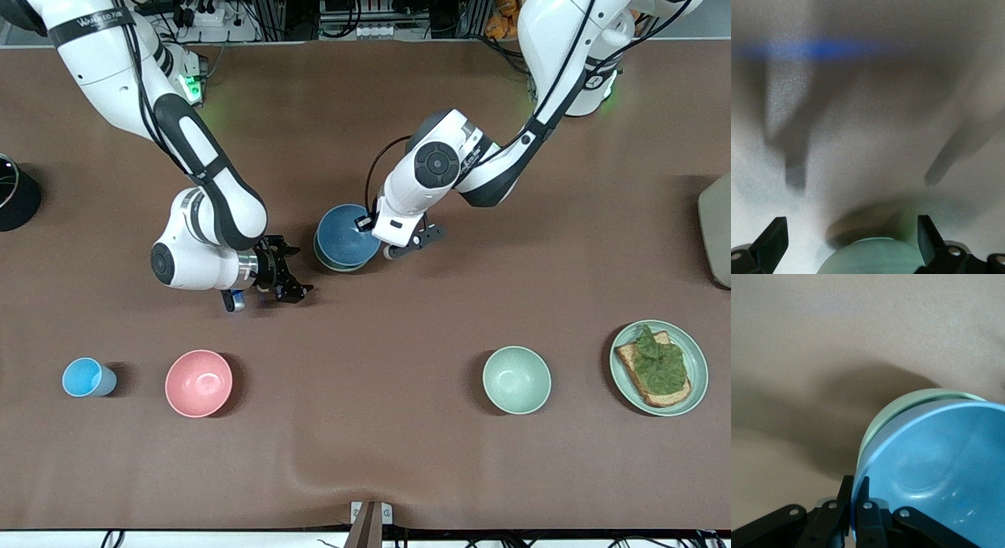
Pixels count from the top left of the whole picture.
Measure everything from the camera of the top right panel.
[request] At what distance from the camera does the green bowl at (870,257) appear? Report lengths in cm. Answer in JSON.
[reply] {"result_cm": 17.8}
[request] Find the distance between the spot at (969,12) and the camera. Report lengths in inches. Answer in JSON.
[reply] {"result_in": 3.4}
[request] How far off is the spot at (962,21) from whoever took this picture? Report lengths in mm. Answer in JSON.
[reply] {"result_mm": 88}
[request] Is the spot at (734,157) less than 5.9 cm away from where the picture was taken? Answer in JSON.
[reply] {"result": false}
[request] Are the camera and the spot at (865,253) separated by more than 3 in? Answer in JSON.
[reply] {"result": true}
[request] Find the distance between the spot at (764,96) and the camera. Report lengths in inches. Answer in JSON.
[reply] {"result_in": 4.1}
